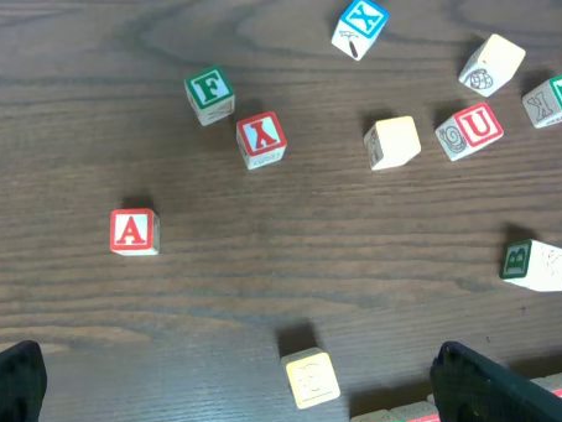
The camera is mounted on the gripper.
Input: the move, not forward, that aims the claw at the green-lettered cube near (209, 88)?
Output: 20 mm left, 29 mm up.
Input: For alignment with the yellow-faced cube near (308, 364), would you move the gripper left or right?
Output: Right.
Input: If we only count the gripper's forward direction, how far is the yellow-faced cube near (308, 364) from the fingertips?
Output: 132 mm.
